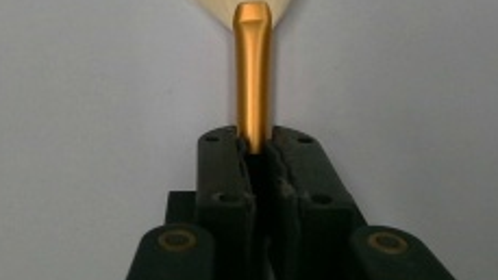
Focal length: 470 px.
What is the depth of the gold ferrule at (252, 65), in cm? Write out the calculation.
Actual size ≈ 2.9 cm
Edges: (252, 3), (252, 153)
Size in pixels = 153 − 3 = 150 px
Distance from the camera = focal length × actual size / size in pixels = 470 × 2.9 / 150 = 9.1 cm
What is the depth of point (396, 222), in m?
0.11
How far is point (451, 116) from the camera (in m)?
0.11
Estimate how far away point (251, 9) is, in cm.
9.1
